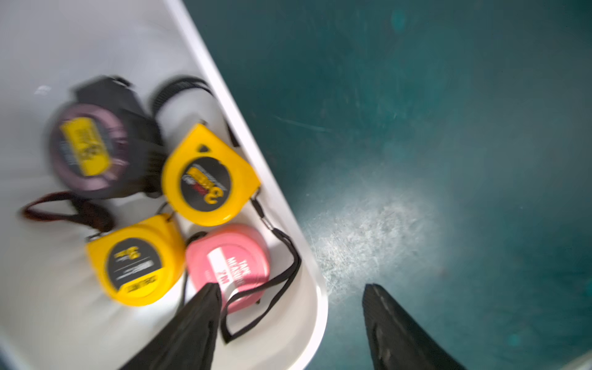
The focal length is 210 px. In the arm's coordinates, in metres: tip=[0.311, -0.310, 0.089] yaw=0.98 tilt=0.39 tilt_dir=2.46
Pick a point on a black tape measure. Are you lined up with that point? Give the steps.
Black tape measure: at (108, 154)
Where the gripper would land: (289, 241)
Offset right in the image ~ -0.111 m
Offset up in the image ~ 0.062 m
Image right, in the arm's axes = (cos(yaw), sin(yaw)) = (cos(0.98), sin(0.98)) = (0.557, 0.830)
Image up, in the arm's axes = (-sin(yaw), cos(yaw)) = (-0.830, 0.557)
Move = offset right * image right + offset up * image up = -0.111 * (0.557, 0.830) + 0.062 * (-0.830, 0.557) = (-0.113, -0.058) m
New position = tip + move = (0.311, -0.310) + (-0.113, -0.058) = (0.198, -0.368) m
Distance to move = sqrt((-0.113)**2 + (-0.058)**2) = 0.127 m
Lined up (within 0.02 m)? 0.127 >= 0.02, so no
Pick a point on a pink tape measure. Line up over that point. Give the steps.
Pink tape measure: at (229, 256)
Where the gripper would land: (289, 241)
Offset right in the image ~ -0.045 m
Offset up in the image ~ -0.007 m
Image right, in the arm's axes = (cos(yaw), sin(yaw)) = (cos(0.98), sin(0.98)) = (0.557, 0.830)
Image up, in the arm's axes = (-sin(yaw), cos(yaw)) = (-0.830, 0.557)
Move = offset right * image right + offset up * image up = -0.045 * (0.557, 0.830) + (-0.007) * (-0.830, 0.557) = (-0.019, -0.041) m
New position = tip + move = (0.311, -0.310) + (-0.019, -0.041) = (0.292, -0.351) m
Distance to move = sqrt((-0.019)**2 + (-0.041)**2) = 0.045 m
Lined up before the move (within 0.02 m)? 0.045 >= 0.02, so no
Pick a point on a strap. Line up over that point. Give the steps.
Strap: at (93, 216)
Where the gripper would land: (289, 241)
Offset right in the image ~ -0.144 m
Offset up in the image ~ 0.020 m
Image right, in the arm's axes = (cos(yaw), sin(yaw)) = (cos(0.98), sin(0.98)) = (0.557, 0.830)
Image up, in the arm's axes = (-sin(yaw), cos(yaw)) = (-0.830, 0.557)
Move = offset right * image right + offset up * image up = -0.144 * (0.557, 0.830) + 0.020 * (-0.830, 0.557) = (-0.097, -0.108) m
New position = tip + move = (0.311, -0.310) + (-0.097, -0.108) = (0.214, -0.418) m
Distance to move = sqrt((-0.097)**2 + (-0.108)**2) = 0.145 m
Lined up before the move (within 0.02 m)? 0.145 >= 0.02, so no
